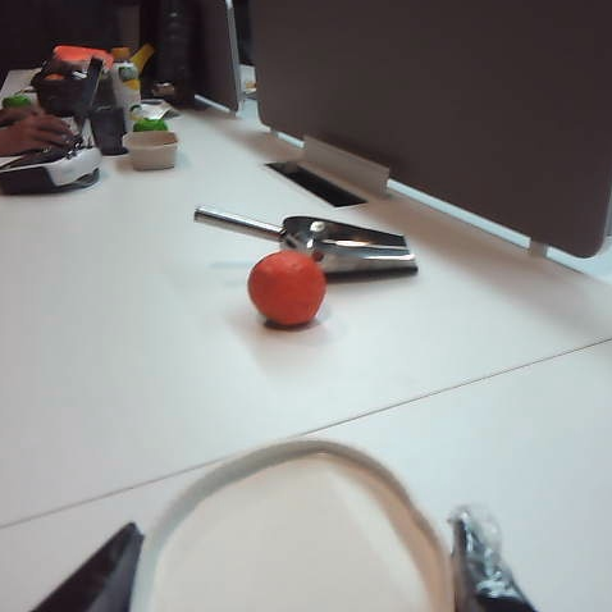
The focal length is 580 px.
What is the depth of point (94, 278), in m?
0.683
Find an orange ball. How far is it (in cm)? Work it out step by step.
Location: (287, 282)
Edges: (260, 260), (315, 314)
Size in the image = sqrt((315 - 260)^2 + (314 - 260)^2) = 77 px
True size: about 7.3 cm
Distance from the camera = focal length * true size / size in the image = 580 * 7.3 / 77 = 55.0 cm
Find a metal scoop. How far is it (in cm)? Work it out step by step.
Location: (343, 247)
Edges: (195, 219), (415, 265)
Size in the image = sqrt((415 - 195)^2 + (265 - 219)^2) = 225 px
True size: about 25.6 cm
Distance from the camera = focal length * true size / size in the image = 580 * 25.6 / 225 = 66.0 cm
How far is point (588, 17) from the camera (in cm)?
57.8
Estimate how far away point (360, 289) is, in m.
0.646
